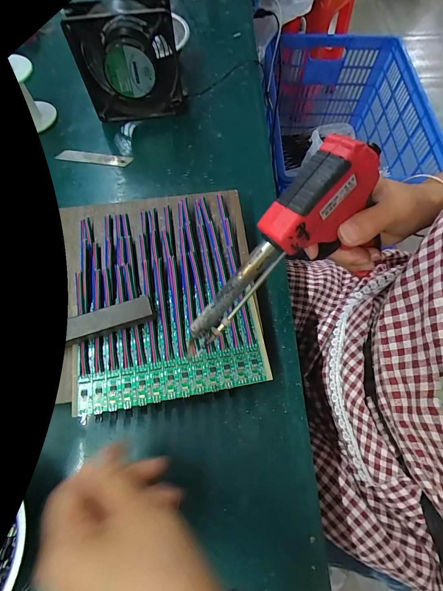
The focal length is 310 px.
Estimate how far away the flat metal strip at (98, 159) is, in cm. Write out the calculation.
Edge pixels: (58, 154), (131, 162)
True span: about 9.7 cm
Span in pixels = sqrt((131 - 58)^2 + (162 - 154)^2) = 73 px
Depth = focal length * true span / span in pixels = 310 * 9.7 / 73 = 41.2 cm
